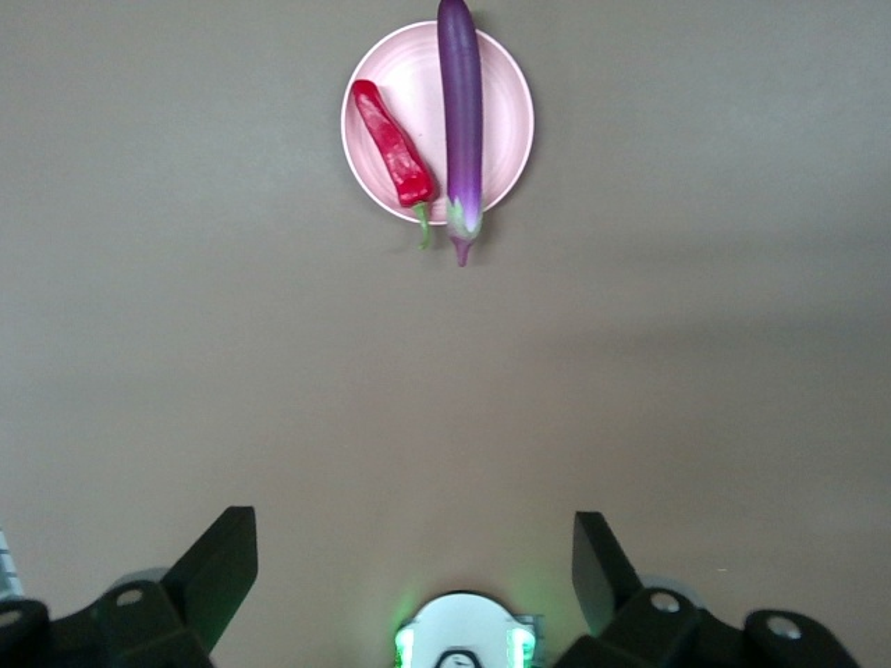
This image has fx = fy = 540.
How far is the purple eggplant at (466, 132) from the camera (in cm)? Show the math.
Real size ≈ 3.6 cm
Opposite edges: (446, 133), (482, 132)
Size in the image = √((482 − 446)² + (133 − 132)²) = 36 px
Distance from the camera = focal length × real size ÷ size in the image = 540 × 3.6 ÷ 36 = 54.0 cm
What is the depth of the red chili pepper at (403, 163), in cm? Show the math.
Real size ≈ 14.7 cm
Opposite edges: (366, 80), (428, 217)
Size in the image = √((428 − 366)² + (217 − 80)²) = 150 px
Distance from the camera = focal length × real size ÷ size in the image = 540 × 14.7 ÷ 150 = 52.9 cm
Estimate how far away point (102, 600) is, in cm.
10.5
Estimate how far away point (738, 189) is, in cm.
57.5
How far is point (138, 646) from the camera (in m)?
0.087
